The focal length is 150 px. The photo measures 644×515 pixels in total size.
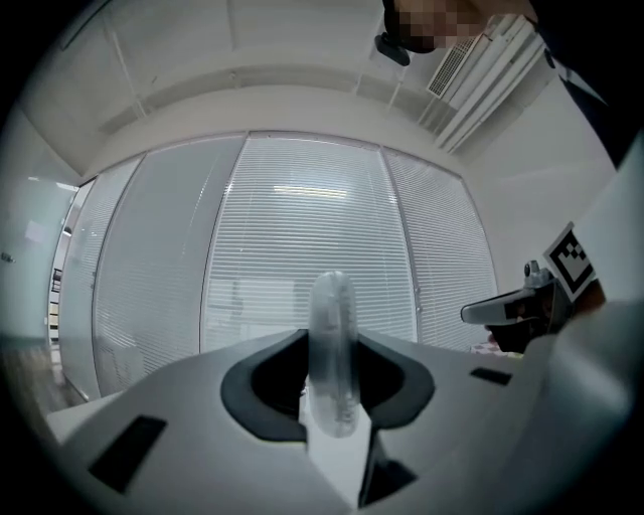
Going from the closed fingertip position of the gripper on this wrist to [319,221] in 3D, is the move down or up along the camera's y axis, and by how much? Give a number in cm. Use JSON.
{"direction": "up", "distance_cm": 23.3}

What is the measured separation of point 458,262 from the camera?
0.857 meters

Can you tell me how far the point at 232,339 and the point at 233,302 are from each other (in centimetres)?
15.5

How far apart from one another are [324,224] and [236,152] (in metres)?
0.770

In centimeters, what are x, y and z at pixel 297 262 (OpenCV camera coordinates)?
(-11.7, 2.0, 67.0)

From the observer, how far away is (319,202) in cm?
78.1

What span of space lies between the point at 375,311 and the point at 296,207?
25.29 inches

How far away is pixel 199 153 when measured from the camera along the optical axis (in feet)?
2.445

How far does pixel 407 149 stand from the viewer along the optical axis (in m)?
1.108

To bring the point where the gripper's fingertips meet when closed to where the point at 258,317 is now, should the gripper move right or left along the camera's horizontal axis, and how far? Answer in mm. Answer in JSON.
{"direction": "left", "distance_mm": 277}

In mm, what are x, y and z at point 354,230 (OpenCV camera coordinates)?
(161, -139, 771)

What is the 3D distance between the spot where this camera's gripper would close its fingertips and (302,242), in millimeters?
612

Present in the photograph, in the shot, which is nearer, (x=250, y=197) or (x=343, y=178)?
(x=250, y=197)

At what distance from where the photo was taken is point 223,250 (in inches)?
24.41

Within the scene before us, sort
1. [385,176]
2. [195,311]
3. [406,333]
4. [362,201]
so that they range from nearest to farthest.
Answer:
1. [195,311]
2. [406,333]
3. [362,201]
4. [385,176]

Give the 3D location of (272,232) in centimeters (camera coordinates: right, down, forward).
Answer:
(-24.2, -11.6, 68.7)

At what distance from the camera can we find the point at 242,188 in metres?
0.724

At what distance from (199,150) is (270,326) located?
4.056 ft

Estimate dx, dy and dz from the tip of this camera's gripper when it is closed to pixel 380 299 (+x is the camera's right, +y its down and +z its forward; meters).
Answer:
(0.267, 0.148, 0.580)

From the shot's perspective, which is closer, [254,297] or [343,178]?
[254,297]

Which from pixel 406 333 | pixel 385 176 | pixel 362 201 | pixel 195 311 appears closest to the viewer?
pixel 195 311

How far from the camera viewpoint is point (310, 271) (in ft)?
2.196

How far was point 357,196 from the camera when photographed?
839 mm

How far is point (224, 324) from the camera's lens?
534 mm

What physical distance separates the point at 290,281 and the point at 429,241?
85.9 cm

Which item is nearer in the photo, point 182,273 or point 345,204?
point 182,273

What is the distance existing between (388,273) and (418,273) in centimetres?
19.7
